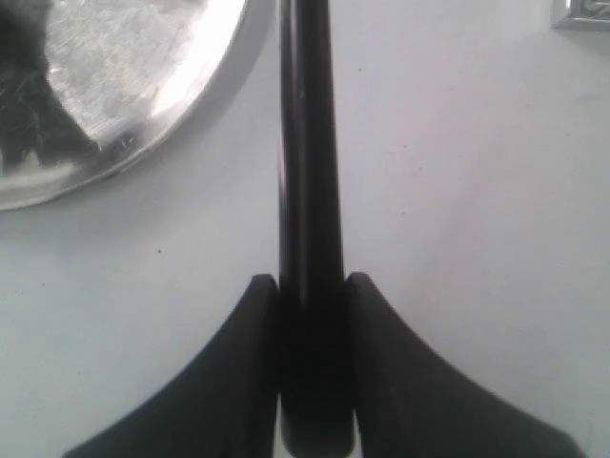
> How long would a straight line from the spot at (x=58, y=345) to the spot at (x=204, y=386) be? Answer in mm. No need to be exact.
around 207 millimeters
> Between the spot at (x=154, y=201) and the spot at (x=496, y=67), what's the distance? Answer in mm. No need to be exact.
around 204 millimeters
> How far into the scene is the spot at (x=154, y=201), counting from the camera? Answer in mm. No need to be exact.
around 254 millimeters
